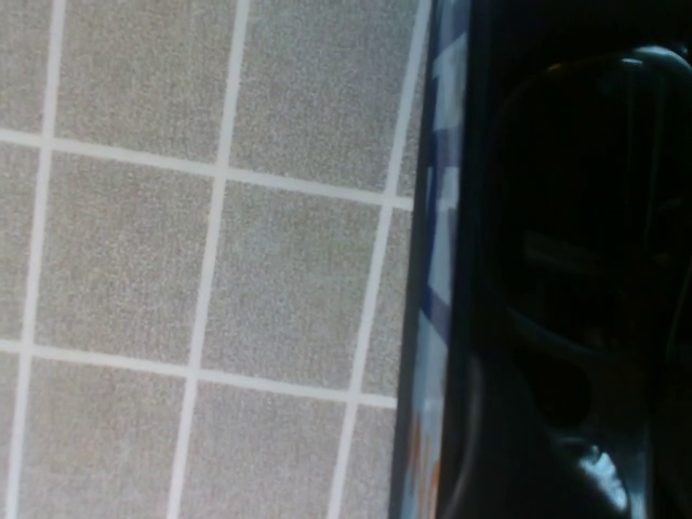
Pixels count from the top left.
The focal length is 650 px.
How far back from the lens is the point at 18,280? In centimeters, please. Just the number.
15.1

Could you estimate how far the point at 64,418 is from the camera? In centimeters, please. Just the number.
15.7

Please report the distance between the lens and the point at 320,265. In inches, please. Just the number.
6.0

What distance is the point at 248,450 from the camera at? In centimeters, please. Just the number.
15.9

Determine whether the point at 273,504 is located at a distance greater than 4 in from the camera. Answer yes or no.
Yes

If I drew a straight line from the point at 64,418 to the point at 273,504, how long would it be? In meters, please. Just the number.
0.054

